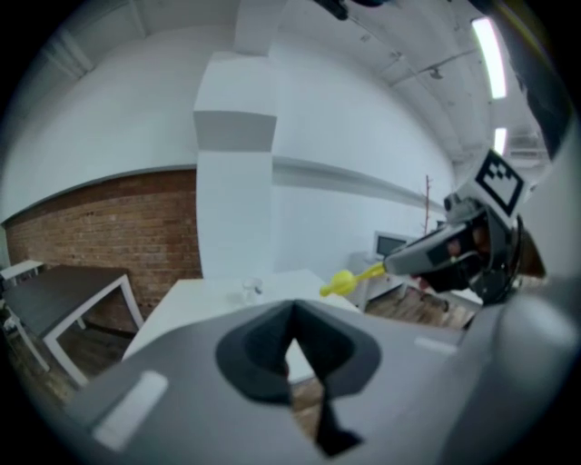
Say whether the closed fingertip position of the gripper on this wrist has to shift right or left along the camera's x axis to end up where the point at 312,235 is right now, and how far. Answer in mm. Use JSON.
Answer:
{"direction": "right", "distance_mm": 160}

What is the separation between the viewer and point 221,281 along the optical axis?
0.660m

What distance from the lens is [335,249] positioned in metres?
1.147

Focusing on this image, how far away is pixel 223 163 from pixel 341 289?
76.6 cm

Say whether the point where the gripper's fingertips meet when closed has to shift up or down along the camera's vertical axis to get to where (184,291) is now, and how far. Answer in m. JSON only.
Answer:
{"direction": "down", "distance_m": 0.229}

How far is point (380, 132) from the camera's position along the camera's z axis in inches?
39.78

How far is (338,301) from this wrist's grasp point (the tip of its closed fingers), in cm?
50.4

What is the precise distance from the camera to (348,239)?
1.182 metres

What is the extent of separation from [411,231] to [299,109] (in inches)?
80.62

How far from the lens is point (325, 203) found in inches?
41.58

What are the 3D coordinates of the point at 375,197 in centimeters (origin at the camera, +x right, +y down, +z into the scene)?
(85.7, -35.3, 124.6)

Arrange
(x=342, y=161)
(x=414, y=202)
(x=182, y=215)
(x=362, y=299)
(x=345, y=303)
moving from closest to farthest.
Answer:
1. (x=345, y=303)
2. (x=182, y=215)
3. (x=342, y=161)
4. (x=362, y=299)
5. (x=414, y=202)

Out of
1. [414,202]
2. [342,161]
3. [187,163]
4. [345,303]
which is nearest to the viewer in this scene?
[345,303]

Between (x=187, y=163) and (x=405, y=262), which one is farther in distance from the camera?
(x=187, y=163)

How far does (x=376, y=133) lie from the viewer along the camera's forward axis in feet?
3.253

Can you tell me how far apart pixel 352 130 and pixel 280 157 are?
686 mm

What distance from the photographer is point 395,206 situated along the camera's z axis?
1.384m

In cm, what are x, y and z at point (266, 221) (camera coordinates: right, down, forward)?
(-13.7, -6.1, 74.7)

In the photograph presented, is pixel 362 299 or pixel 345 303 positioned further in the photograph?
pixel 362 299

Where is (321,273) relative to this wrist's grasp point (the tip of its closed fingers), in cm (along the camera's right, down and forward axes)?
(25.6, 30.7, 102.7)

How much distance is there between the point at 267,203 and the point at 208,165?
378mm

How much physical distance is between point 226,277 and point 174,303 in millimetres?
314

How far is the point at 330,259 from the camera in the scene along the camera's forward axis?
3.761 feet

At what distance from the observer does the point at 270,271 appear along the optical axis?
0.792 metres

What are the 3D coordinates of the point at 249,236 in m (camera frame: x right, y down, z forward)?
(-0.230, 0.024, 0.729)

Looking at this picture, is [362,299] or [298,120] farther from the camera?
[362,299]

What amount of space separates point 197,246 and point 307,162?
914 mm
